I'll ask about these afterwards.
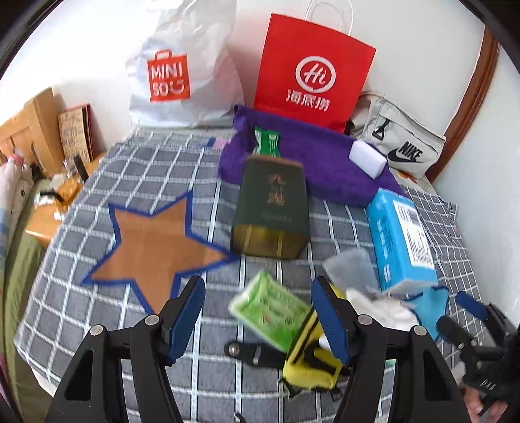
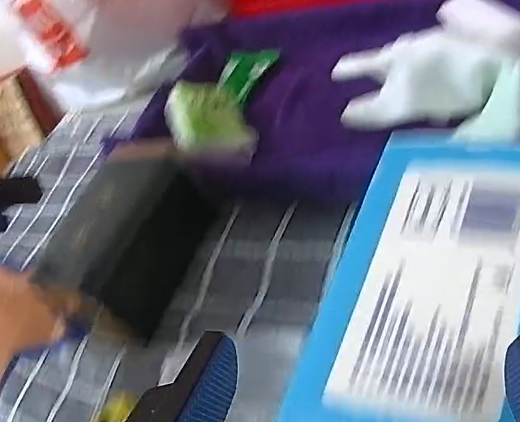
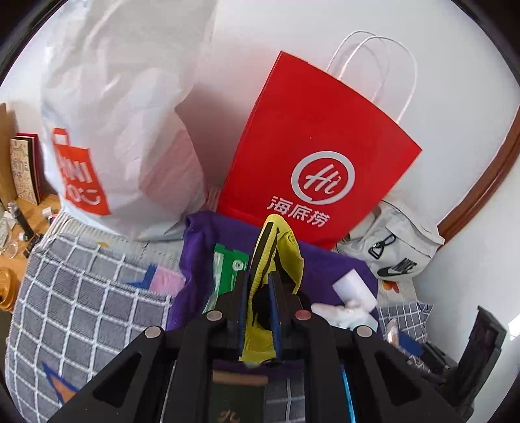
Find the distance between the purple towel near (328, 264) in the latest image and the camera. 0.350 m.
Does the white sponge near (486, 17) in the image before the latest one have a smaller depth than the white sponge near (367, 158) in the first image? Yep.
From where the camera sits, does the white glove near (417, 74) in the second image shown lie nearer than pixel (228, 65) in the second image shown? Yep.
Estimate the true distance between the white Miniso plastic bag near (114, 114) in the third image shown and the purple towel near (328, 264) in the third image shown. 0.375 m.
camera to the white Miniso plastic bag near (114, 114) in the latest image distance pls 0.099 m.
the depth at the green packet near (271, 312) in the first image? 0.171 m.
